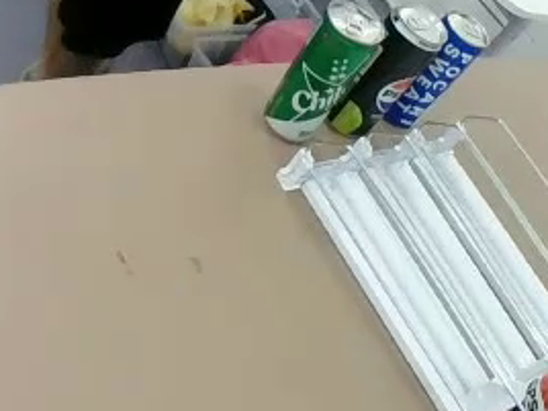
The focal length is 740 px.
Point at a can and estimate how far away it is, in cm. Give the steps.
Location: (338, 54)
Edge pixels: (298, 56), (346, 87)
Apparent span = √((346 - 298)² + (87 - 56)²) = 57 px
Real span ≈ 4.7 cm
Distance = focal length · real span / apparent span = 740 · 4.7 / 57 = 61.0 cm
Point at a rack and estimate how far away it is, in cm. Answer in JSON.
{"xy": [475, 299], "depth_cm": 67.2}
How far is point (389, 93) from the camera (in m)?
0.663
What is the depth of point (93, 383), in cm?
43.6
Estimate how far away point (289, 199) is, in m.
0.614
